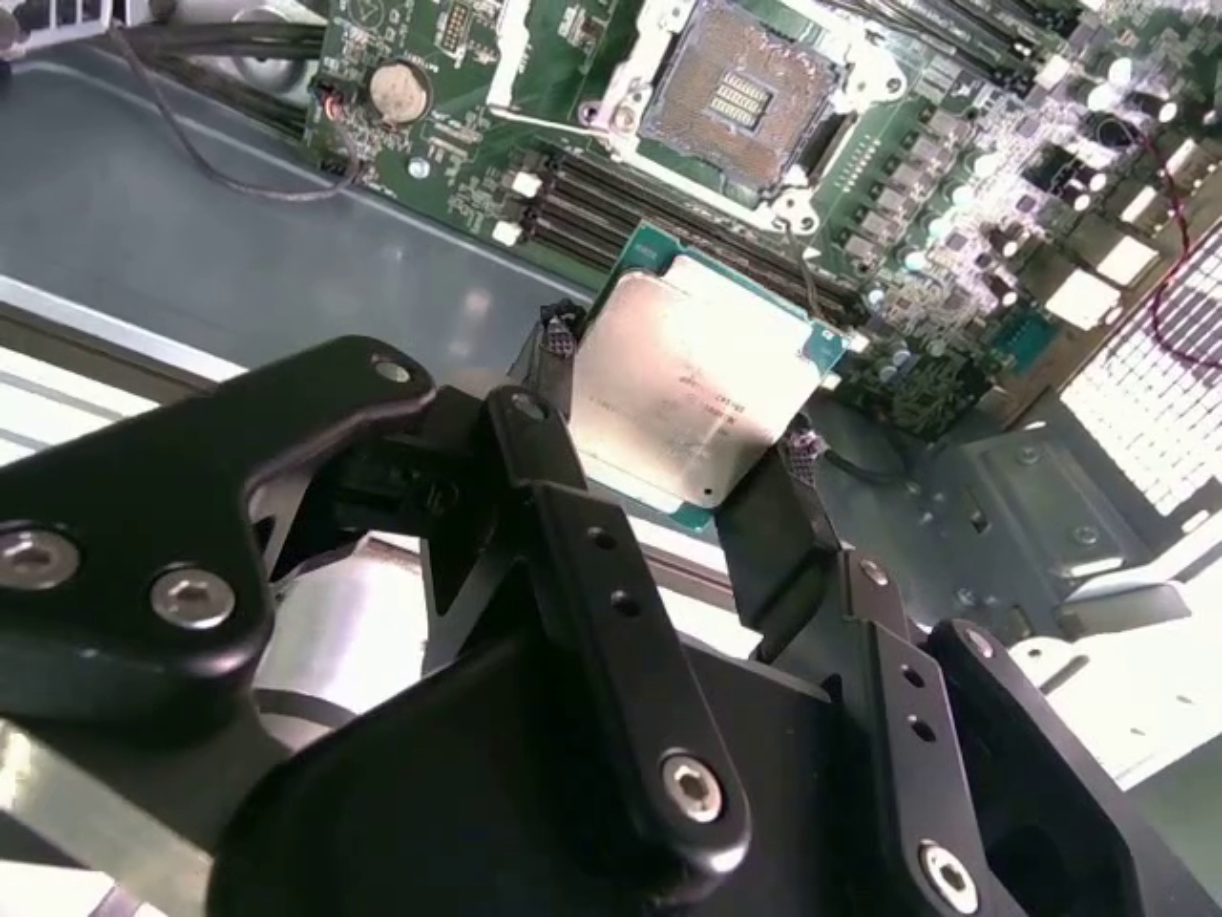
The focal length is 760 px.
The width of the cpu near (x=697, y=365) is 4.4 centimeters.
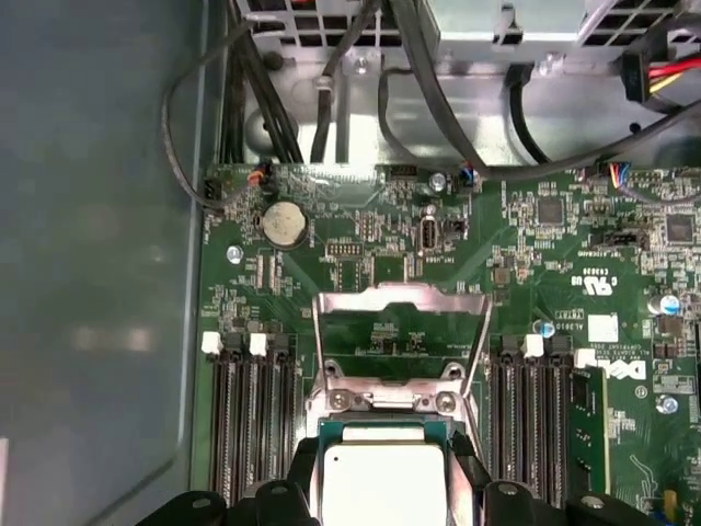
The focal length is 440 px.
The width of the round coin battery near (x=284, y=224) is 2.2 centimeters.
